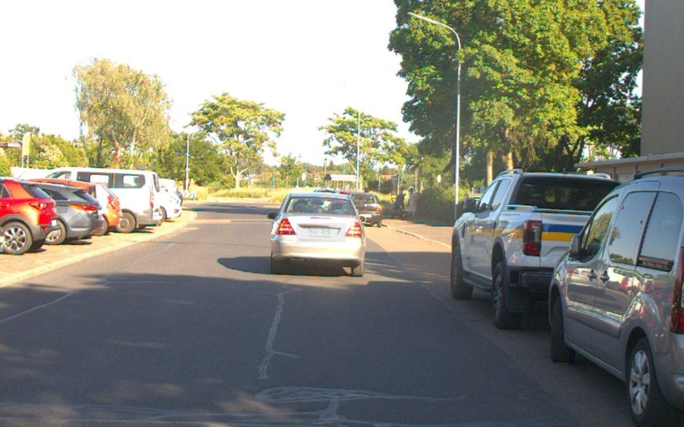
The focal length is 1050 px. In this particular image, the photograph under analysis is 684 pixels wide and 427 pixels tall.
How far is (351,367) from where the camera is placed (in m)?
9.53

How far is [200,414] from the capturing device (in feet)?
24.2

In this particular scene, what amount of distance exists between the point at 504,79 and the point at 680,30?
13.6 metres

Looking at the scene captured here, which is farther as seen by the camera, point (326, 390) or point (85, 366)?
point (85, 366)

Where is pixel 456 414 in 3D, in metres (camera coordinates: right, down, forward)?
(0.82, 1.38, 7.64)

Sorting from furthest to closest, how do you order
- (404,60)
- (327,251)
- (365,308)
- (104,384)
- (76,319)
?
(404,60)
(327,251)
(365,308)
(76,319)
(104,384)

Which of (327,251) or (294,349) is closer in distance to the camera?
(294,349)

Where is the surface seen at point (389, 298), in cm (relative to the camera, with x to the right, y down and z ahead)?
(69, 119, 1549)

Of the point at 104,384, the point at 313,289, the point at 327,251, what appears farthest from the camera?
the point at 327,251

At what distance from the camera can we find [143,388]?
8.19 metres

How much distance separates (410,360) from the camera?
32.7ft

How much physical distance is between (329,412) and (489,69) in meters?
39.7

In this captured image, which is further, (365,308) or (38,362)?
(365,308)

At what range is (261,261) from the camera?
21.7 metres

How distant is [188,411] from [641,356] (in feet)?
10.8

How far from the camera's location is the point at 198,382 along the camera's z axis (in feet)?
27.9

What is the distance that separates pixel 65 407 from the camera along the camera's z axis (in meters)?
7.46

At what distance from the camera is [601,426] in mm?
7568

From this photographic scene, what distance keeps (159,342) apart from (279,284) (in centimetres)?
647

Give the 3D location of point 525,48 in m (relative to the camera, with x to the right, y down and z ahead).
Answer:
(8.57, -7.36, 49.41)

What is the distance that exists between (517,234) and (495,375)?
2.77 metres

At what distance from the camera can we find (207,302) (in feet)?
46.7

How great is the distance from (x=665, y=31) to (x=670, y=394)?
5172cm
